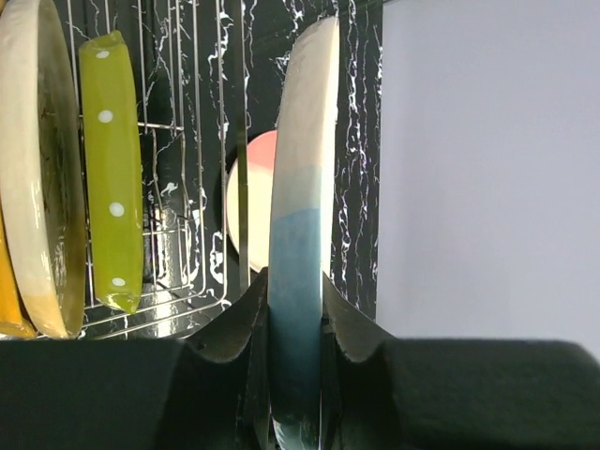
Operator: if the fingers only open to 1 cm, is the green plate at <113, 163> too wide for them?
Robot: yes
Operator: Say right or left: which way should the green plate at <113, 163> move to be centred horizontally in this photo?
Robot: right
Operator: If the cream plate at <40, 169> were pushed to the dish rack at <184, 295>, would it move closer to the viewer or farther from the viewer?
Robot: farther
